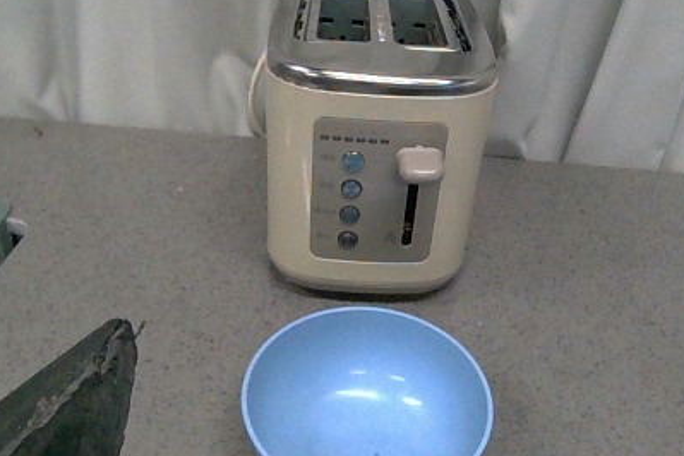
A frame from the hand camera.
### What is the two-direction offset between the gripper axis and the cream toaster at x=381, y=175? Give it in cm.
1.1cm right, then 13.3cm down.

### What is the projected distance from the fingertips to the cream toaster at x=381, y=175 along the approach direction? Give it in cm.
Approx. 32.3cm.

